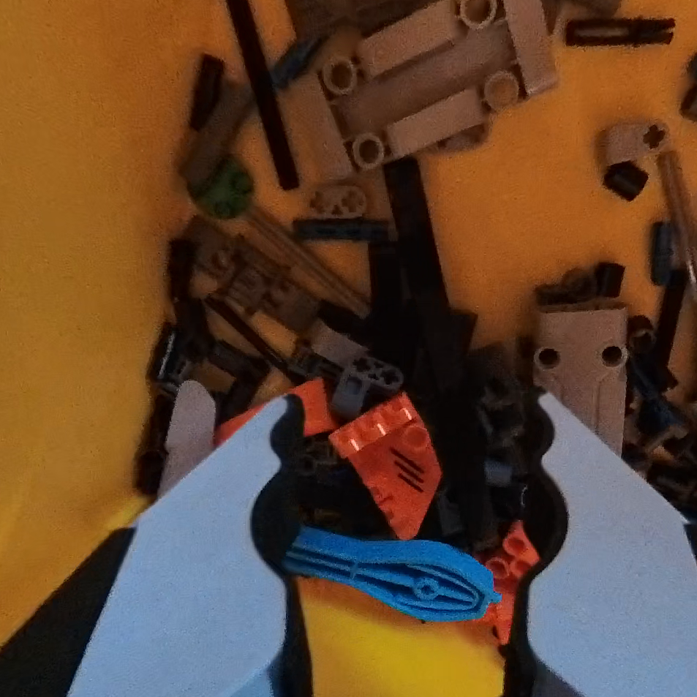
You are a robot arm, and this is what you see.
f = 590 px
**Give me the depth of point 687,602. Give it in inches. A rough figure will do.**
3

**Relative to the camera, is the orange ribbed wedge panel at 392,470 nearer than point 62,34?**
No

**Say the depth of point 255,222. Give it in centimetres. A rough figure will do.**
16

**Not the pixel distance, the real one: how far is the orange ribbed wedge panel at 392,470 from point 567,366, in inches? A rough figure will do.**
2

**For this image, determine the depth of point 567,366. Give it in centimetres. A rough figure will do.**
15

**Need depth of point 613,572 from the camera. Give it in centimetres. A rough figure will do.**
7

